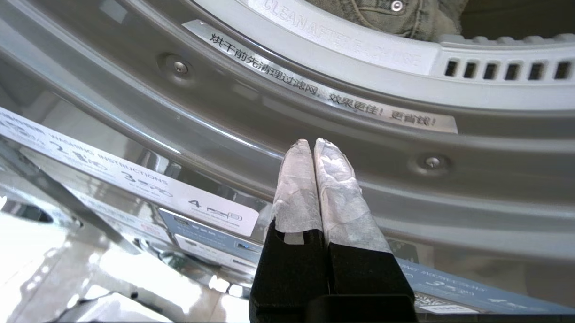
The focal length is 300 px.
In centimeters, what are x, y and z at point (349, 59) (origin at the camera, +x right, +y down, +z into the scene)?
(3.3, -5.4, 16.2)

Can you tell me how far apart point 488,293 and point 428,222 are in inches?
4.43

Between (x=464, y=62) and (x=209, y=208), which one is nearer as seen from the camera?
(x=464, y=62)

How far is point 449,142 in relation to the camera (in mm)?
167

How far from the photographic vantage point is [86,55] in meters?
0.182

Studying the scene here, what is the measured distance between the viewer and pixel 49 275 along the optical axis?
4.045 ft

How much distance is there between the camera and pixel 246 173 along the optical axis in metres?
0.218

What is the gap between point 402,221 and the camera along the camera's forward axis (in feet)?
0.698

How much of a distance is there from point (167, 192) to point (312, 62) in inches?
6.93

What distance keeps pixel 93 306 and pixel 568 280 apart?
1440mm

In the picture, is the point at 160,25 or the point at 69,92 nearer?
the point at 160,25

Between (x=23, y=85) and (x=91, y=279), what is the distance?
4.371 ft

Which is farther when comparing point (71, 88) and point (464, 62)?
point (71, 88)

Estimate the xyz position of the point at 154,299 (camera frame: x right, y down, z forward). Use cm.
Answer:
(-53.9, 56.3, 125.4)

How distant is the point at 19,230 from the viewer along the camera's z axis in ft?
4.255

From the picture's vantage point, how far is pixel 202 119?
0.659 ft

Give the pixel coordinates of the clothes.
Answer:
(384, 9)

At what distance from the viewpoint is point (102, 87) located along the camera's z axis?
0.188 metres
